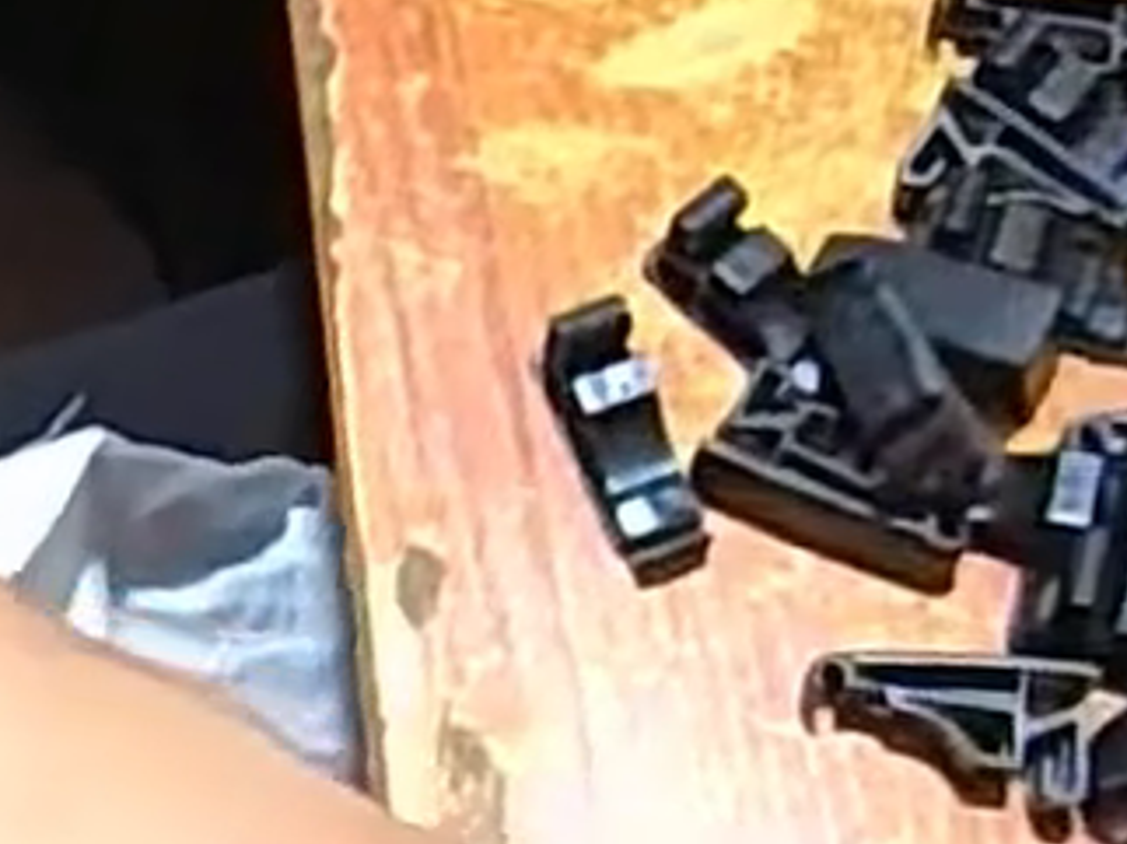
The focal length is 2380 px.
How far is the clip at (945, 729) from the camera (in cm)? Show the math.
Opposite edges: (802, 721), (1089, 749)
Real size ≈ 3.1 cm
Size in the image = √((1089 − 802)² + (749 − 721)²) = 288 px
Distance from the camera = focal length × real size / size in the image = 2380 × 3.1 / 288 = 25.6 cm
